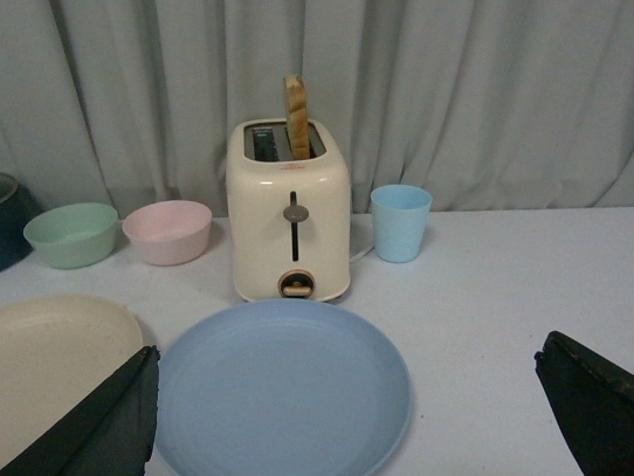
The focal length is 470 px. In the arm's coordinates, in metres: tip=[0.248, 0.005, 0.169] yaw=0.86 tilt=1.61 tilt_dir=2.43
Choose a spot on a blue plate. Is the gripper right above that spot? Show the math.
Blue plate: at (281, 397)
Spot straight below the gripper: below the image
Error right in the image: about -0.026 m
Error up in the image: about 0.226 m
Image right, in the arm's axes = (cos(yaw), sin(yaw)) = (cos(0.86), sin(0.86)) = (0.652, 0.758)
Image up, in the arm's axes = (-sin(yaw), cos(yaw)) = (-0.758, 0.652)
Move = error right * image right + error up * image up = -0.026 * (0.652, 0.758) + 0.226 * (-0.758, 0.652) = (-0.188, 0.128) m
Target = tip + move = (0.248, 0.005) + (-0.188, 0.128) = (0.060, 0.133) m
Distance to move = sqrt((-0.188)^2 + 0.128^2) = 0.227 m
Lined up (within 0.02 m)? 0.227 >= 0.02, so no
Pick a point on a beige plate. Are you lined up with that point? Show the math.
Beige plate: at (12, 379)
Spot straight below the gripper: below the image
Error right in the image: about -0.281 m
Error up in the image: about 0.249 m
Image right, in the arm's axes = (cos(yaw), sin(yaw)) = (cos(0.86), sin(0.86)) = (0.652, 0.758)
Image up, in the arm's axes = (-sin(yaw), cos(yaw)) = (-0.758, 0.652)
Move = error right * image right + error up * image up = -0.281 * (0.652, 0.758) + 0.249 * (-0.758, 0.652) = (-0.372, -0.051) m
Target = tip + move = (0.248, 0.005) + (-0.372, -0.051) = (-0.124, -0.046) m
Distance to move = sqrt((-0.372)^2 + (-0.051)^2) = 0.375 m
Lined up (within 0.02 m)? 0.375 >= 0.02, so no
